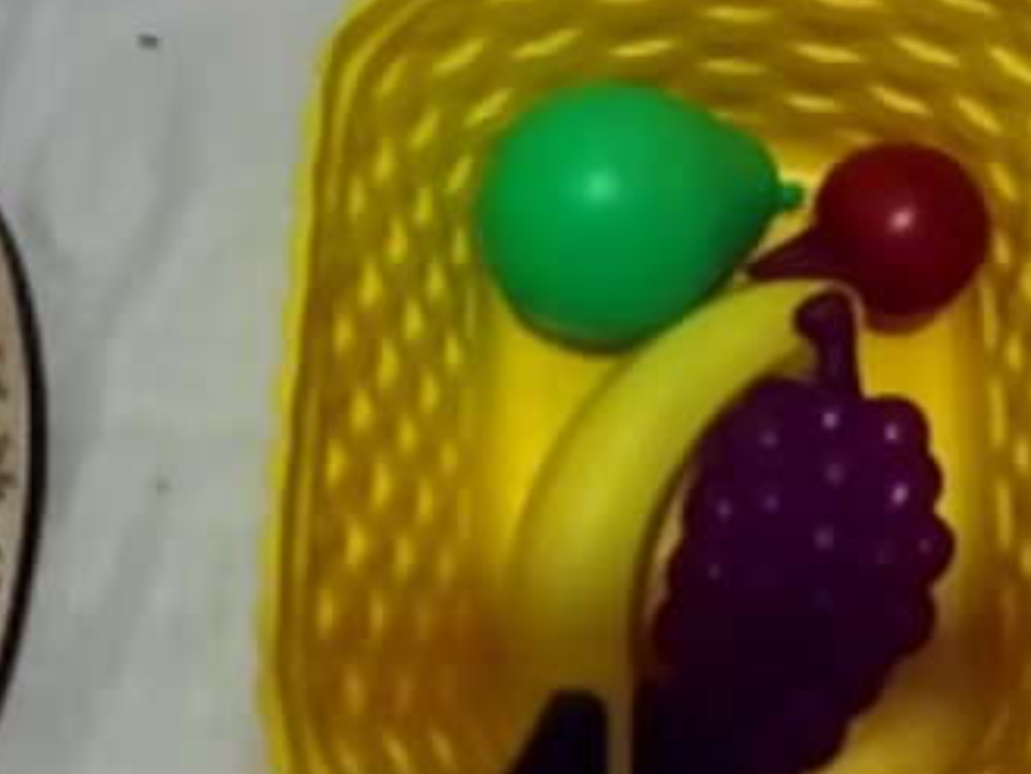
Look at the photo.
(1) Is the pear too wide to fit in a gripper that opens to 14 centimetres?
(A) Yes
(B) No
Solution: B
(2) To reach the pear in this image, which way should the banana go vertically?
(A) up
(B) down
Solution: A
